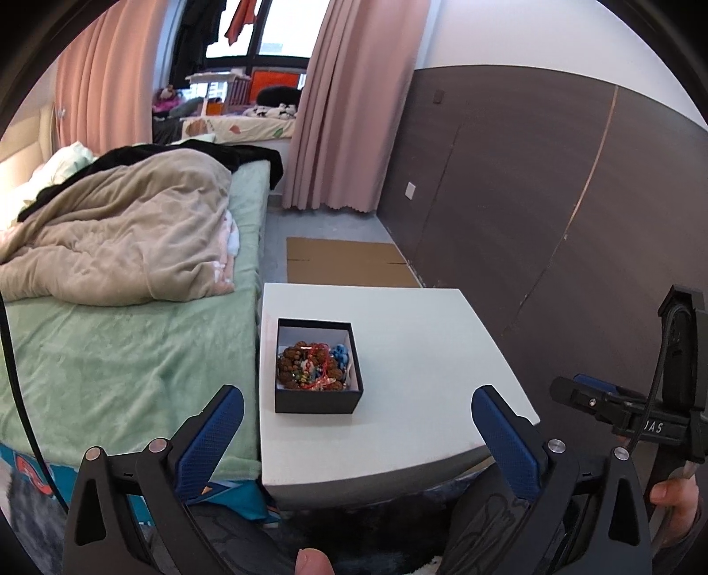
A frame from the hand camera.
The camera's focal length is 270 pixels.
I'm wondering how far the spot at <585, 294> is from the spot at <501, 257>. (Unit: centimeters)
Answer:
~37.0 cm
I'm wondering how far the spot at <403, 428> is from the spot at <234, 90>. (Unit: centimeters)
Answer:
~265.0 cm
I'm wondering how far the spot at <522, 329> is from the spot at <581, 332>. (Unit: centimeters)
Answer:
~23.2 cm
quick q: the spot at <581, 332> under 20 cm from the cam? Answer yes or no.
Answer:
no
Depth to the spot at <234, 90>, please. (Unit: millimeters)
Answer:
~1618 mm
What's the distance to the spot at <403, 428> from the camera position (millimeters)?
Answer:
~338 mm
